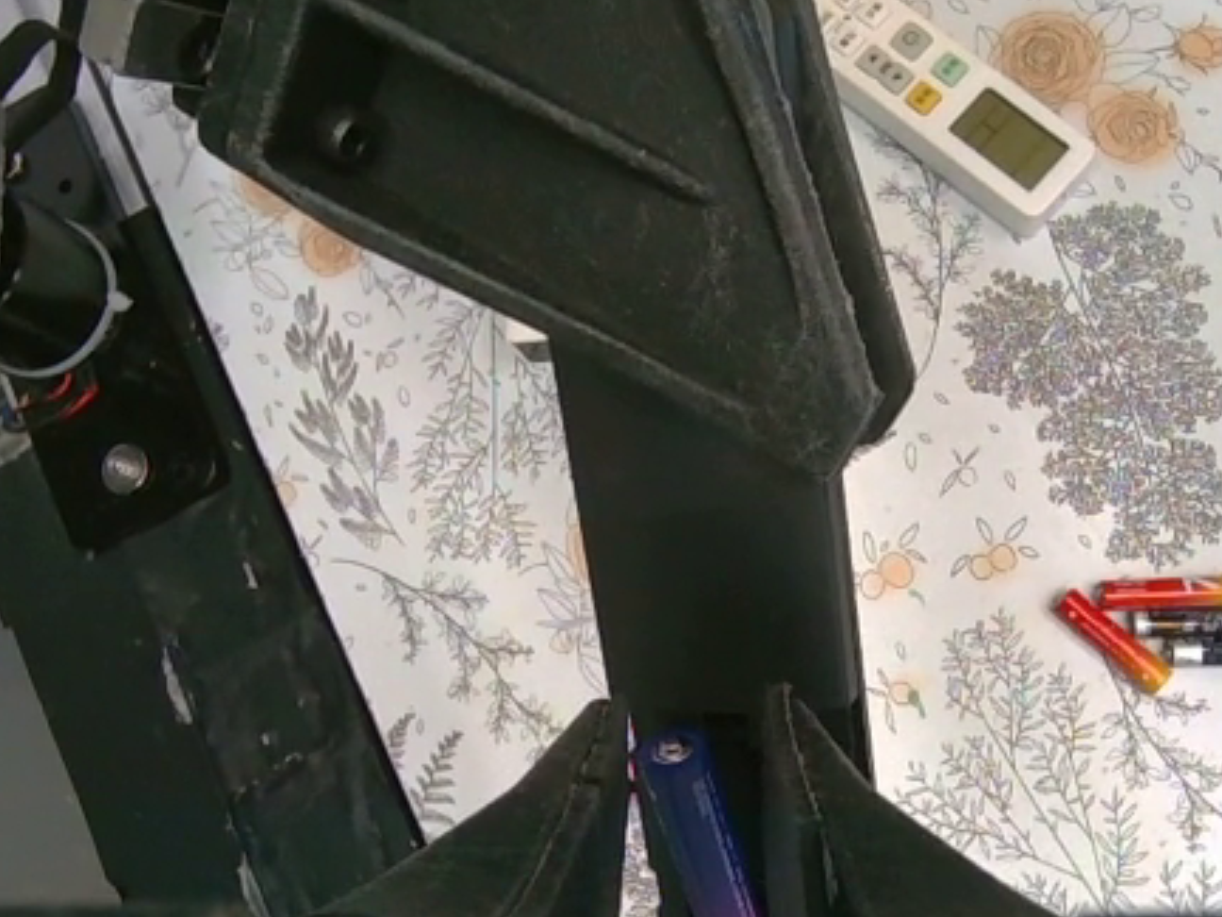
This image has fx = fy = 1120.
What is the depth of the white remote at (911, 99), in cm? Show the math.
True size ≈ 3.9 cm
Endpoints: (885, 134), (956, 42)
Size in pixels = √((956 - 885)² + (134 - 42)²) = 116 px
Distance = focal length · true size / size in pixels = 1120 · 3.9 / 116 = 37.7 cm
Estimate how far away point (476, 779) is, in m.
0.405
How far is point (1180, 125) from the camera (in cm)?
39.6
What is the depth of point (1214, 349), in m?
0.384
